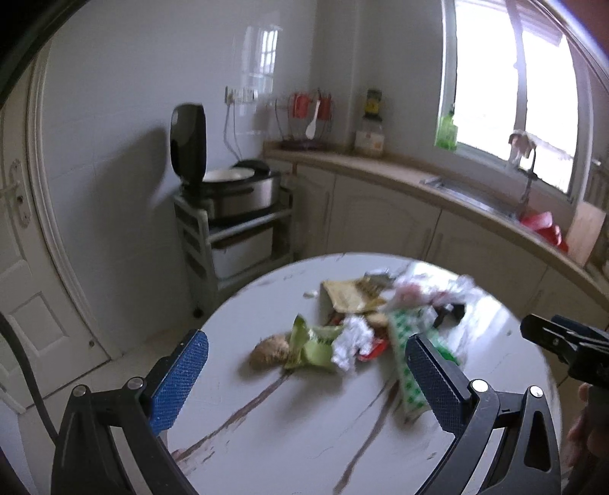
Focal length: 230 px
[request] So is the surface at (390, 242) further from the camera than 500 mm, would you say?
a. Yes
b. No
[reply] a
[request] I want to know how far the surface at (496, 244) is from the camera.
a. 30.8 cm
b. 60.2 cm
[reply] b
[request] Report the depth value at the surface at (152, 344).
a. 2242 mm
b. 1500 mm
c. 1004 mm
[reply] c
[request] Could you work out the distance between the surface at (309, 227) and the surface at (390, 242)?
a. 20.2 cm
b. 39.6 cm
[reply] b
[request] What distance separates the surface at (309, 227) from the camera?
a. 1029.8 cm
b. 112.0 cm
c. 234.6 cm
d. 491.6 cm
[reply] b
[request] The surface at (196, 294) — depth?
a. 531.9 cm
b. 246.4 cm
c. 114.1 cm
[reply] c
